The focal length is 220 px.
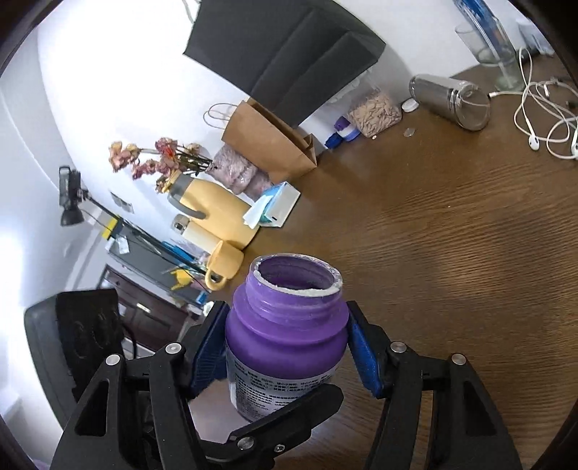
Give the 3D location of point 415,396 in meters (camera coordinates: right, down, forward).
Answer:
(0.039, 0.045, 0.046)

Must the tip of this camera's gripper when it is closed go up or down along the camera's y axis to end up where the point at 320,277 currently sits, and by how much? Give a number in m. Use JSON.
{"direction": "up", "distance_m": 0.021}

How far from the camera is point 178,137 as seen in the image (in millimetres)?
720

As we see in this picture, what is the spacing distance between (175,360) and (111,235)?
10.158ft

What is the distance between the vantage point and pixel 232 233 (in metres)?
0.629

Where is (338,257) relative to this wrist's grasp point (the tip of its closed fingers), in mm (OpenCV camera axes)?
(69, -20, 166)

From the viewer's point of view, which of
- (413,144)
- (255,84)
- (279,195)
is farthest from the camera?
(279,195)

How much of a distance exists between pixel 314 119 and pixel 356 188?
0.290m

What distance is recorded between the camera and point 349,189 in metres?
0.360

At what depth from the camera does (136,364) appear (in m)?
0.064

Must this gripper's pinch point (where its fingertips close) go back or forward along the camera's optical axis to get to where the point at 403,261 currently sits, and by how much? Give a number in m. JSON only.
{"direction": "forward", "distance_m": 0.074}

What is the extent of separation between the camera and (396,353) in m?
0.068

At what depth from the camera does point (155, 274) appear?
2.451 meters

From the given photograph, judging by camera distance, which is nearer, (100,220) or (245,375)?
(245,375)

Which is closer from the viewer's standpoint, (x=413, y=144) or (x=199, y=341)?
(x=199, y=341)

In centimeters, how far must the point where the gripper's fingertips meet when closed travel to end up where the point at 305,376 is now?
5.1

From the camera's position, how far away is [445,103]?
7.20 inches

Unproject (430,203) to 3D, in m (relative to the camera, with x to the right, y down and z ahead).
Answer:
(0.159, -0.047, 0.205)

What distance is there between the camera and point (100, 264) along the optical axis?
3.067 metres

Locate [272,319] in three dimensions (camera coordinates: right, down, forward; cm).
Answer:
(-0.5, 2.8, 8.1)

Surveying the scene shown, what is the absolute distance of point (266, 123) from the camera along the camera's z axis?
0.505 meters

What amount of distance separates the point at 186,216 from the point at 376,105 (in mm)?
597

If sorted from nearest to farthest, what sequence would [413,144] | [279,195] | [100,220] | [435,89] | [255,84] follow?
[435,89], [413,144], [255,84], [279,195], [100,220]

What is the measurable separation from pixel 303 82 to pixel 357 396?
1.459ft

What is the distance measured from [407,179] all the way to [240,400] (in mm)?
296

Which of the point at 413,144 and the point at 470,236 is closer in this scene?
the point at 470,236

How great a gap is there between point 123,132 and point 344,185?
106.1 cm
